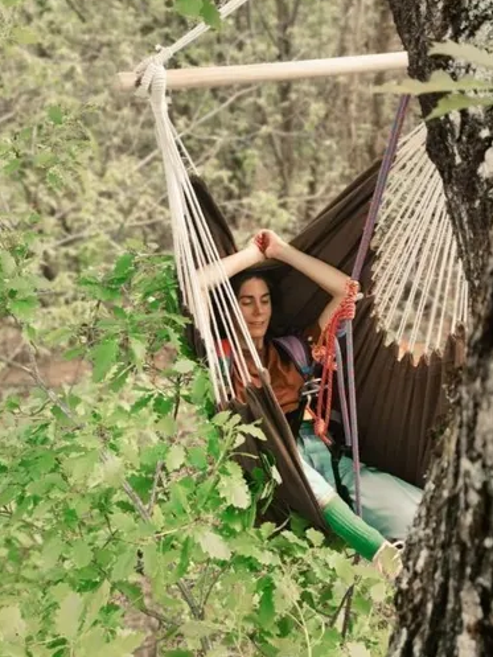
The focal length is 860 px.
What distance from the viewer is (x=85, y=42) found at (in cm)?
617

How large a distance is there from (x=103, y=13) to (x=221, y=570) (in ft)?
18.2

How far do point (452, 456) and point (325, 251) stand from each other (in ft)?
5.30

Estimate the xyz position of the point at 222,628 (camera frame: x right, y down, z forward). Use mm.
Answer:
(-34, 433, 1228)

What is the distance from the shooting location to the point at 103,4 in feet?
20.8

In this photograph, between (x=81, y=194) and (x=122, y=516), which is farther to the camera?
(x=81, y=194)

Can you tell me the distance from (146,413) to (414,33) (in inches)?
48.5

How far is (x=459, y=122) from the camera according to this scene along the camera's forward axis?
1.01 m

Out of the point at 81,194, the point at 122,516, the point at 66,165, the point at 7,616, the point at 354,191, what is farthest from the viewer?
the point at 81,194

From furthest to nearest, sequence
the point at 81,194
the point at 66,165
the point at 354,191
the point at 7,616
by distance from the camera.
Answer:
1. the point at 81,194
2. the point at 354,191
3. the point at 66,165
4. the point at 7,616

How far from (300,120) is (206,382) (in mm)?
5290

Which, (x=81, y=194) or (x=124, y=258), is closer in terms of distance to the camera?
(x=124, y=258)

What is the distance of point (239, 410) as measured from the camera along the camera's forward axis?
5.67ft

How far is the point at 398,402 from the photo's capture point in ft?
7.12

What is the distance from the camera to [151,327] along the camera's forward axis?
6.05 ft

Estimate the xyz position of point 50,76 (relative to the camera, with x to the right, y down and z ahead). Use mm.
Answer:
(-1056, -1363, 4677)

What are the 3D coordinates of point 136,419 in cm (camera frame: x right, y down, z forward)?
(-24, 20, 189)

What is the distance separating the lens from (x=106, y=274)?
6.14 feet

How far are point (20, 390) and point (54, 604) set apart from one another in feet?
11.9

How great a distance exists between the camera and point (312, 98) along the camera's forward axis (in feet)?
21.3

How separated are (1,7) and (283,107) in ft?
16.9

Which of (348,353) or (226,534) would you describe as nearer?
(226,534)

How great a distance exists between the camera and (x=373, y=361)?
2.20 meters
